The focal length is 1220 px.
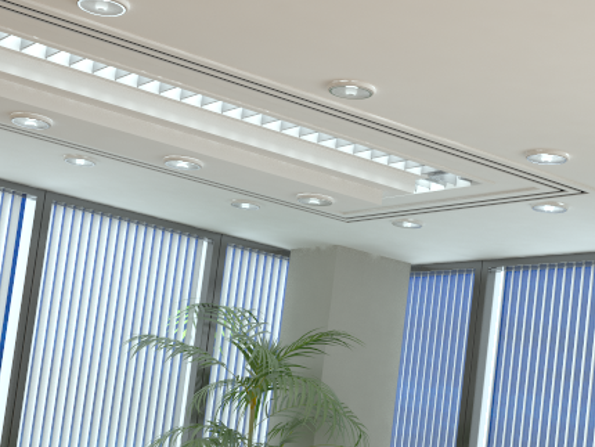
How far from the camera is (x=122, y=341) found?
31.0 feet

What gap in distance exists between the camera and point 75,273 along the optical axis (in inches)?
364

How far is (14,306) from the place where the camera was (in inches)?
349

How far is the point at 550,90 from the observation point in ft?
18.2

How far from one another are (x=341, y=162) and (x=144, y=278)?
121 inches

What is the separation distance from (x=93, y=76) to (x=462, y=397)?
4726 mm

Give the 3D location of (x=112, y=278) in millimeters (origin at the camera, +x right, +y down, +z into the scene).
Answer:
(-1441, 430, 9451)

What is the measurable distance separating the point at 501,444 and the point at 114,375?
2.99 metres

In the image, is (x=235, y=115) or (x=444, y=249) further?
(x=444, y=249)

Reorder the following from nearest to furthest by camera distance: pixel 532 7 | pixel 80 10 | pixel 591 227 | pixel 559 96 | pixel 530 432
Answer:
pixel 532 7
pixel 80 10
pixel 559 96
pixel 591 227
pixel 530 432

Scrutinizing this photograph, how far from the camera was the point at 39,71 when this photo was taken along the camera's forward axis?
586cm

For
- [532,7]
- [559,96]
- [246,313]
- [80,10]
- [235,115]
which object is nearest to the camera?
[532,7]

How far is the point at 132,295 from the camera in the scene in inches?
374

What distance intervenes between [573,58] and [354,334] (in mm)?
5044

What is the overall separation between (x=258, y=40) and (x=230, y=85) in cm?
64

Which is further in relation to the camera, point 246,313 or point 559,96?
point 246,313

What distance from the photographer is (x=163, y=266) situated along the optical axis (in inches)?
382

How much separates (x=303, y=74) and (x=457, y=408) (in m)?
4.81

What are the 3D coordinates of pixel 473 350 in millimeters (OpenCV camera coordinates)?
(1348, 991, 9629)

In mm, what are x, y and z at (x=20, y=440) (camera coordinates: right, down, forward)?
(-2057, 1614, 8840)

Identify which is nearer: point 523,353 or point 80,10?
point 80,10

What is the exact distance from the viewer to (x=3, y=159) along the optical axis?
8.12 meters

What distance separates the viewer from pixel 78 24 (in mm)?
5257
